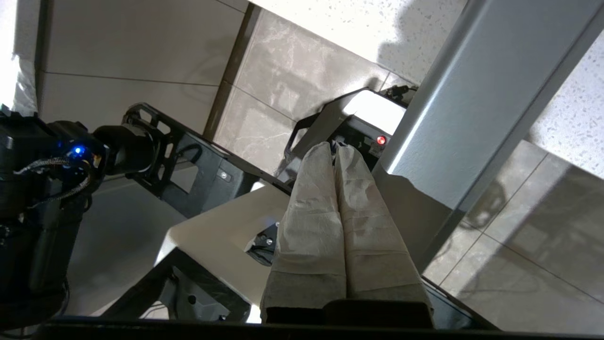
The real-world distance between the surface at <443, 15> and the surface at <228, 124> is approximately 44.7 inches.
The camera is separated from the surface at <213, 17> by 40.9 inches.
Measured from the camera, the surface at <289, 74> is 46.7 inches away.
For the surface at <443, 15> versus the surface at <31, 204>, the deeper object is the surface at <31, 204>.
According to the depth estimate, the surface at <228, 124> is 53.2 inches from the camera.
